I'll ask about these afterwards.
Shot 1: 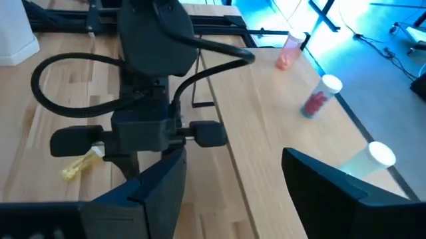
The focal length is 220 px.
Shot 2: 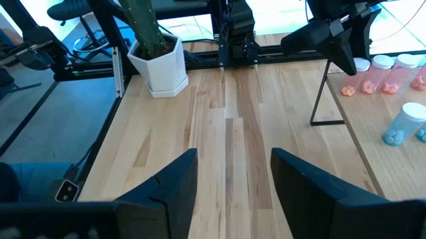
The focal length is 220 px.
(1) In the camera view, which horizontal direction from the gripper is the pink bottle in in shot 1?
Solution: Right
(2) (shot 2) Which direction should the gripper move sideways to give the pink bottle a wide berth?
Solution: Left
